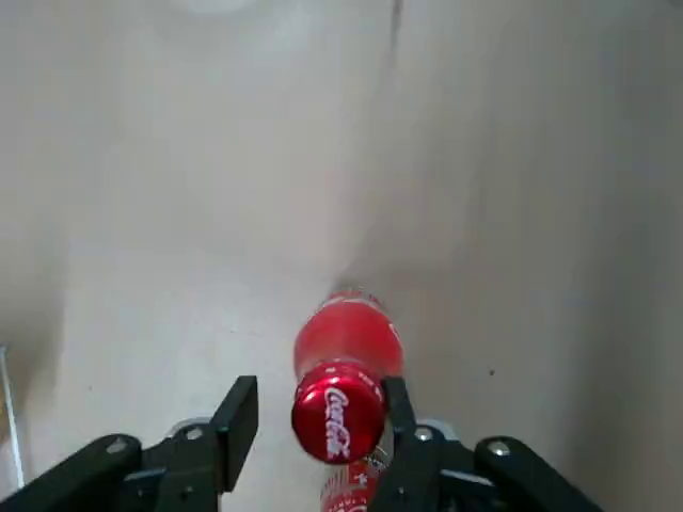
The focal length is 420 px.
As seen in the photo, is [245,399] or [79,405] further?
[79,405]

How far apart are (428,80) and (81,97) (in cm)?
26.1

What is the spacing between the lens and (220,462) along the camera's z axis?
10.8 centimetres

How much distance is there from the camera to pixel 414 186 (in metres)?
0.302

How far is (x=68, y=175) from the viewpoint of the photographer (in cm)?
31.3

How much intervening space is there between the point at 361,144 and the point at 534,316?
0.177 m

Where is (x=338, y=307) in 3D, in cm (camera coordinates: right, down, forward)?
(-0.2, 2.1, 19.1)

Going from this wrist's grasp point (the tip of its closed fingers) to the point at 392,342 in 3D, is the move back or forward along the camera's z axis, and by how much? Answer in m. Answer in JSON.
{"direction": "forward", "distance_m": 0.019}

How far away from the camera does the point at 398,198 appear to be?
302mm

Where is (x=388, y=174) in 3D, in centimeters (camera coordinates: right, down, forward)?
(3.3, -6.4, 30.2)

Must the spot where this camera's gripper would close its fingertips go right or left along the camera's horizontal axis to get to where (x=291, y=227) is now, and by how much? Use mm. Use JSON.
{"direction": "left", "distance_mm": 30}

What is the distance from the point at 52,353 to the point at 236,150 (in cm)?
21.0

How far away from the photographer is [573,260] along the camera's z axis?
0.297m

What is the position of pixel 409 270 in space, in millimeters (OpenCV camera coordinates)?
(48, 6, 302)

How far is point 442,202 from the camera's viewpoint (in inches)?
11.85

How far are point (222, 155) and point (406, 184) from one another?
0.138 metres

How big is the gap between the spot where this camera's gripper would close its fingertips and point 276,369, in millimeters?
160

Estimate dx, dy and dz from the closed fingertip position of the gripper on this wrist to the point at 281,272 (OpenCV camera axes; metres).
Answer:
(-0.038, -0.043, 0.150)

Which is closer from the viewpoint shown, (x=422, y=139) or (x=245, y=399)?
(x=245, y=399)

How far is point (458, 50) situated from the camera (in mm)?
299

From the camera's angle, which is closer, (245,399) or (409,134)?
(245,399)

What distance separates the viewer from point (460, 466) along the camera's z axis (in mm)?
100

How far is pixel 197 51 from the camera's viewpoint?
30.7 centimetres

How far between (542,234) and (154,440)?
0.328 meters

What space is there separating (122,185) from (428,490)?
31.3cm
